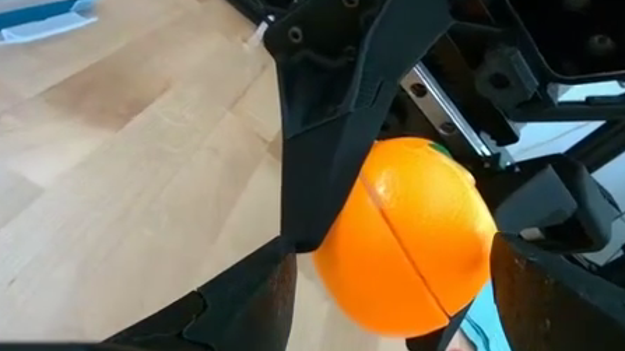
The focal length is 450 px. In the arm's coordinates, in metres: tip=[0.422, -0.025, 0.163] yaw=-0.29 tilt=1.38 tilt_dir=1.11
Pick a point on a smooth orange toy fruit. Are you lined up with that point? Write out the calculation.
Smooth orange toy fruit: pixel (400, 258)
Spot straight below the gripper: (343, 284)
Error right in the image ≈ 0.006 m
Error up in the image ≈ 0.003 m
Image right, in the arm's axes = (cos(yaw), sin(yaw)) = (cos(-0.29), sin(-0.29)) = (0.958, -0.286)
Image up, in the arm's axes = (-sin(yaw), cos(yaw)) = (0.286, 0.958)
Move = error right · image right + error up · image up = 0.006 · (0.958, -0.286) + 0.003 · (0.286, 0.958) = (0.007, 0.001) m
New position = tip + move = (0.422, -0.025) + (0.007, 0.001) = (0.429, -0.024) m
Length of the move = √(0.007² + 0.001²) = 0.007 m
Lined up (within 0.02 m)? 0.007 < 0.02, so yes
